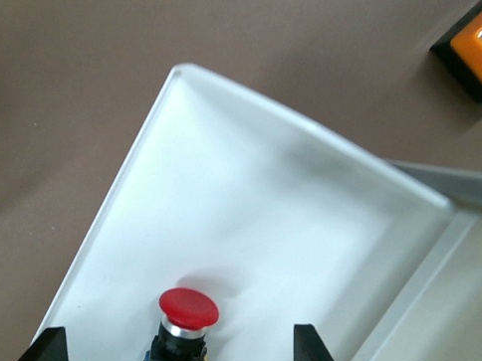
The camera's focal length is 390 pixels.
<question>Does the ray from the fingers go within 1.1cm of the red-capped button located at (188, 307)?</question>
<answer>no</answer>
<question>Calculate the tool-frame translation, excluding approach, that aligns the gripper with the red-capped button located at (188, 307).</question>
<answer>right: 0.1cm, then down: 2.4cm</answer>
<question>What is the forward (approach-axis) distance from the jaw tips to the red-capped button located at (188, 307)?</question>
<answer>8.2cm</answer>
